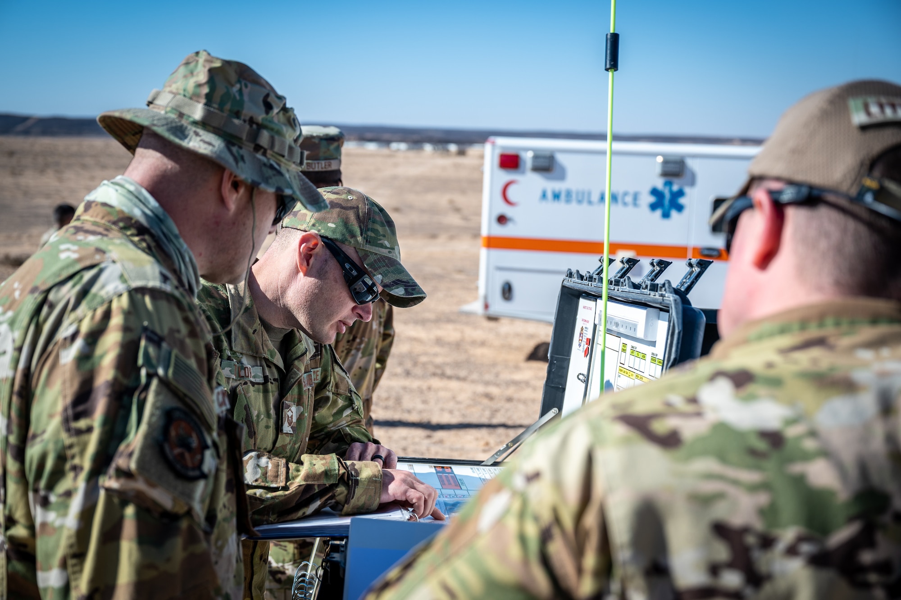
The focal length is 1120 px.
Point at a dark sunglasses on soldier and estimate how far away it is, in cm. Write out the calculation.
Position in the image: (354, 275)
Endpoints: (326, 238), (372, 301)
Size in the image = sqrt((372 - 326)^2 + (301 - 238)^2) = 78 px
Actual size ≈ 13.9 cm
Depth = focal length * actual size / size in the image = 1120 * 13.9 / 78 = 199.6 cm
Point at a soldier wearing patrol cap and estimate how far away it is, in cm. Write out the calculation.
Position in the image: (307, 367)
Endpoints: (293, 573), (321, 191)
Size in the image = sqrt((321 - 293)^2 + (573 - 191)^2) = 383 px
Actual size ≈ 67.1 cm
Depth = focal length * actual size / size in the image = 1120 * 67.1 / 383 = 196.2 cm
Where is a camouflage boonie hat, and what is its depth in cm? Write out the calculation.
Position in the image: (223, 124)
Endpoints: (151, 92), (326, 205)
Size in the image = sqrt((326 - 151)^2 + (205 - 92)^2) = 208 px
Actual size ≈ 27.9 cm
Depth = focal length * actual size / size in the image = 1120 * 27.9 / 208 = 150.2 cm
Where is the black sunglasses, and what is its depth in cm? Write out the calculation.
Position in the image: (777, 197)
Endpoints: (722, 221), (843, 193)
Size in the image = sqrt((843 - 722)^2 + (221 - 193)^2) = 124 px
Actual size ≈ 13.0 cm
Depth = focal length * actual size / size in the image = 1120 * 13.0 / 124 = 117.4 cm
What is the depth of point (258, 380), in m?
1.856
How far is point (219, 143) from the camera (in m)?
1.461
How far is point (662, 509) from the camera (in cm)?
108.6
